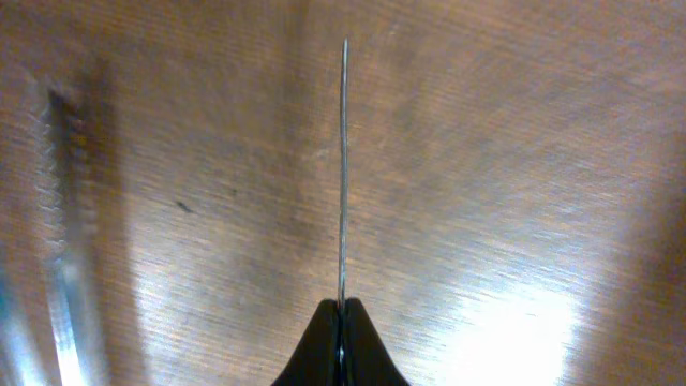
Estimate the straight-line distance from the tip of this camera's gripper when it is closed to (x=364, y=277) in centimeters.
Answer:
2.5

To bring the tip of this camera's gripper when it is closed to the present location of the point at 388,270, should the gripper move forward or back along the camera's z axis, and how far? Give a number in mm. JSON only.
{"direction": "forward", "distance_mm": 23}

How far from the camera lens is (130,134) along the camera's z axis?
0.109m

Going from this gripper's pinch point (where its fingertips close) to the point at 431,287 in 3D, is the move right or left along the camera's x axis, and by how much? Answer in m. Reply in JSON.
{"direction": "right", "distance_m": 0.031}

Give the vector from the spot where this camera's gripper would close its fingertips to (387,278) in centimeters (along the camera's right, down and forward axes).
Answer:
(1.6, -0.5, 2.3)

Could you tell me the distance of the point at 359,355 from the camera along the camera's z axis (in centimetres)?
6.3

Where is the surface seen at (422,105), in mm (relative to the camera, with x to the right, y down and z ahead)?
(24, -27, 107)

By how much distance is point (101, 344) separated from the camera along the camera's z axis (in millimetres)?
125

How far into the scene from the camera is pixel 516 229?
0.376 feet

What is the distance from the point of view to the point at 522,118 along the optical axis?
0.107m

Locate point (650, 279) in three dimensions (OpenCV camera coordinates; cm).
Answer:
(10.4, 2.9, 11.8)

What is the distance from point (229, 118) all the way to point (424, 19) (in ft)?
0.215

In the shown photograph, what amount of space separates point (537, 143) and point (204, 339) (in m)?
0.131

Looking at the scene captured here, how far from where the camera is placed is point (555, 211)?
4.45 inches

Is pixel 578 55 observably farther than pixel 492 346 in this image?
No

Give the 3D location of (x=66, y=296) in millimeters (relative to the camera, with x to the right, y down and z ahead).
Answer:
(-98, 36, 121)

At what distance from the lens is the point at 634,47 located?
10.2 cm

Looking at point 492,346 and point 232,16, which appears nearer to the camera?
point 232,16

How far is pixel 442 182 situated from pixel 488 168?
0.050 ft

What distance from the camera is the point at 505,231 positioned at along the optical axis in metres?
0.115

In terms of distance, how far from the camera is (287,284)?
119 millimetres

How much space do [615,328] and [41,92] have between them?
206mm

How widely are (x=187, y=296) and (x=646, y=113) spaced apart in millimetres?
161

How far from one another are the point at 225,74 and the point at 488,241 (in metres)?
0.099
